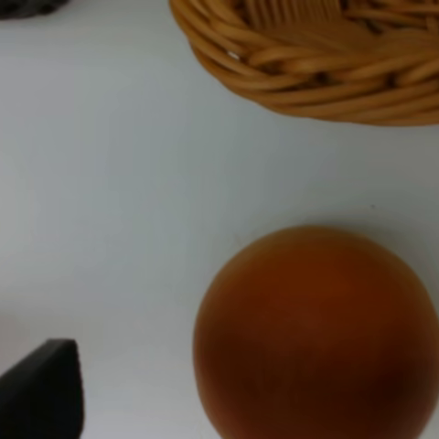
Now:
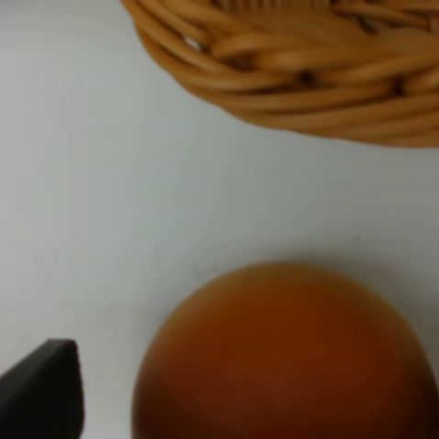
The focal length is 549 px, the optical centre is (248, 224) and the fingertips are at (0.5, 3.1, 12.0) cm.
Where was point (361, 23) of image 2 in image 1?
[368, 25]
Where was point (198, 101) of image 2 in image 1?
[238, 99]
